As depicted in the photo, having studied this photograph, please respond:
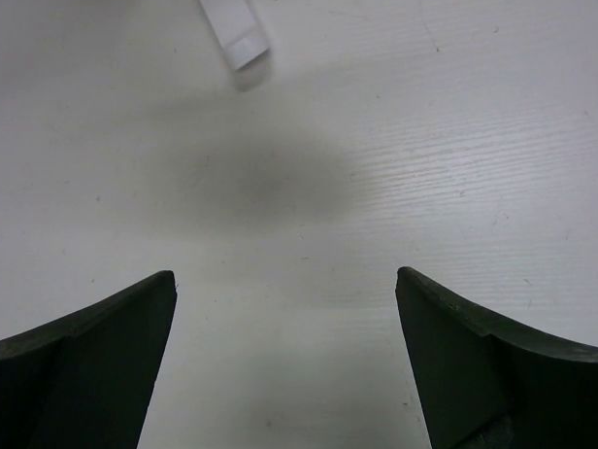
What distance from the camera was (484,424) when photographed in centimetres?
7.8

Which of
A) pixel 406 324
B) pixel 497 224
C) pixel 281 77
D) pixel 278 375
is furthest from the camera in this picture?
pixel 281 77

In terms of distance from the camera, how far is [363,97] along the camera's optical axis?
0.26 metres

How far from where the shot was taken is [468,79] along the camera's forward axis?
24.4cm

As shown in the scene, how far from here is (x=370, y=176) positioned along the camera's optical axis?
9.87 inches

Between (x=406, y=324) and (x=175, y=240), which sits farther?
(x=175, y=240)

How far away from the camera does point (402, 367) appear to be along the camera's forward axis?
0.23 meters

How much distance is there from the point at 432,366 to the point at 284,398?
16.5 centimetres

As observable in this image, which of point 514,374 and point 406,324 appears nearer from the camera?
point 514,374

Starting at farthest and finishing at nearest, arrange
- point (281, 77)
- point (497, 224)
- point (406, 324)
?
point (281, 77) > point (497, 224) > point (406, 324)

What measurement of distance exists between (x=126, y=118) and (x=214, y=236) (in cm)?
12.2

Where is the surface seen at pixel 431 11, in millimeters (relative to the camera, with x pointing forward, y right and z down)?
(254, 88, -142)

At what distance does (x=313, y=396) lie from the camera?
24.4cm

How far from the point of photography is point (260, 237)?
0.863 ft

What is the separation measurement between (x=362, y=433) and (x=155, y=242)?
19.2 cm

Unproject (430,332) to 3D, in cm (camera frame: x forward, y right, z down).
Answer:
(11.0, 3.8, 3.1)

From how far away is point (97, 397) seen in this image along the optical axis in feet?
0.30

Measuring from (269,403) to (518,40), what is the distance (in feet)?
0.93

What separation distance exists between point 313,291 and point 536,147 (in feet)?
0.54

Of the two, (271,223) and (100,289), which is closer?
(271,223)

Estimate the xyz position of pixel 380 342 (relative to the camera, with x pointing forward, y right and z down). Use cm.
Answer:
(23.9, 5.1, 7.4)

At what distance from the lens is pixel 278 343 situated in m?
0.25
